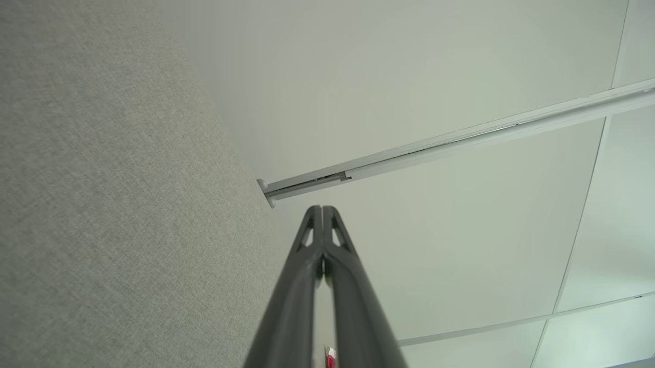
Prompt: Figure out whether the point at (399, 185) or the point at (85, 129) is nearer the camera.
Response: The point at (85, 129)

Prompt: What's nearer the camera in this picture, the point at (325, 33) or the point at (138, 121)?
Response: The point at (138, 121)

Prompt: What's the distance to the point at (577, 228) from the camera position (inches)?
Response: 34.2 in

